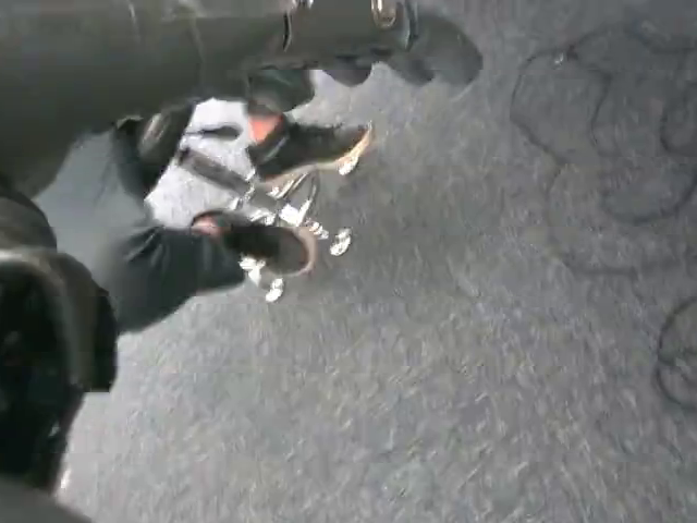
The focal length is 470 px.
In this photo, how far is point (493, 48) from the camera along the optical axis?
874 millimetres

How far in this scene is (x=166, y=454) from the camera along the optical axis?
110.2cm

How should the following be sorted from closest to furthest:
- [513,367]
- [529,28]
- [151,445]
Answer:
[513,367], [529,28], [151,445]

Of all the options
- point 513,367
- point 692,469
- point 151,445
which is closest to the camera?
point 692,469

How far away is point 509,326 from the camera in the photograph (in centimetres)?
67.8

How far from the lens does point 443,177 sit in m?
0.852

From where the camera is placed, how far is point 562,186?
0.697 m

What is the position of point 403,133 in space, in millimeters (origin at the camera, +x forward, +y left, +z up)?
(955, -114, 263)

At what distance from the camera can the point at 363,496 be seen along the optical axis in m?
0.738

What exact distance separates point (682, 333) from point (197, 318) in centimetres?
102.6

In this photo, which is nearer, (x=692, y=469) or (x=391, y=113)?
(x=692, y=469)

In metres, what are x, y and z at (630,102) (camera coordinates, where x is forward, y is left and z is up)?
(0.671, -0.419, 0.236)

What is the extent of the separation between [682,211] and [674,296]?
115 mm

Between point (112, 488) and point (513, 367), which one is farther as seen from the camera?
point (112, 488)

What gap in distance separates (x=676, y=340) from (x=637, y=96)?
1.200ft

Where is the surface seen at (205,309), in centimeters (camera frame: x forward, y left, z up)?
(118.8, 35.8, -12.2)

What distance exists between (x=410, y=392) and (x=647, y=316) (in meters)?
0.359

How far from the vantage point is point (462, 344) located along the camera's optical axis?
71.6cm

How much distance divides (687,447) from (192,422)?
954mm

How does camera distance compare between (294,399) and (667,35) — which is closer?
(667,35)

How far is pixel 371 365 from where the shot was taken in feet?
2.663

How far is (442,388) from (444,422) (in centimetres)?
5.0

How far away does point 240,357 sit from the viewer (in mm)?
1045
